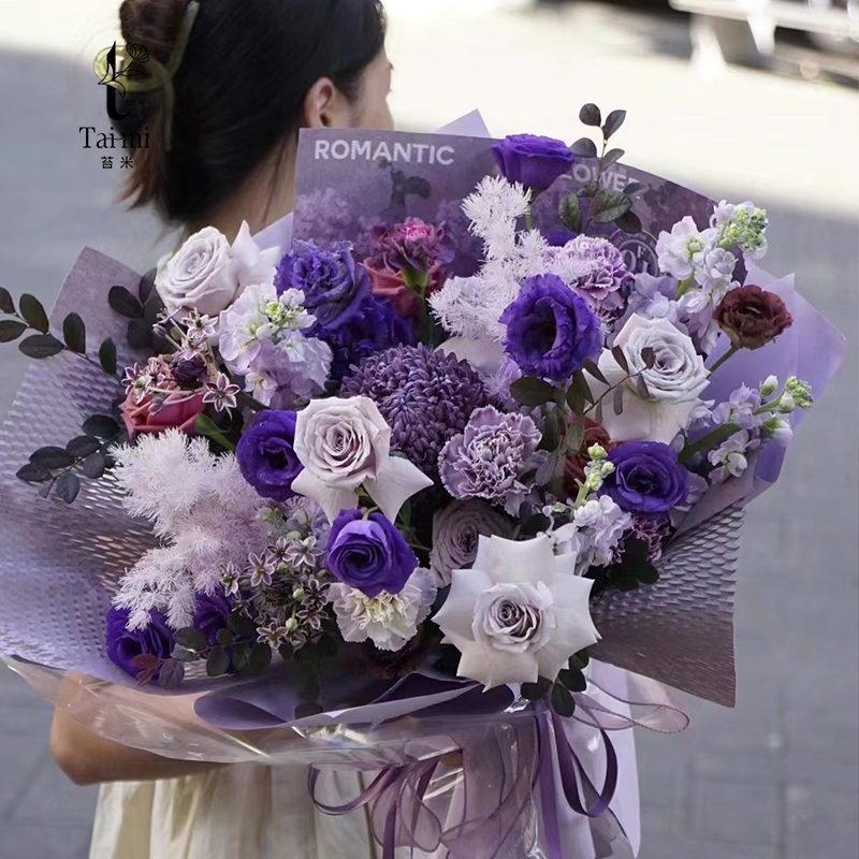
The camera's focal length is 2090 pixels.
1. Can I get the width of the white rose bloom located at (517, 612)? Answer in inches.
4.0in.
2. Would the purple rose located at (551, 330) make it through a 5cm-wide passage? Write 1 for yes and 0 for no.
0
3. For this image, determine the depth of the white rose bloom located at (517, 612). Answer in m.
1.427m.
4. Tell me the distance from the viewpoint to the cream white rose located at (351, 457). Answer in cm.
142.2cm.
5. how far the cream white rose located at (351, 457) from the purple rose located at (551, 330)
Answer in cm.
17.3cm.
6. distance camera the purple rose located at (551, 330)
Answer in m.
1.474m.
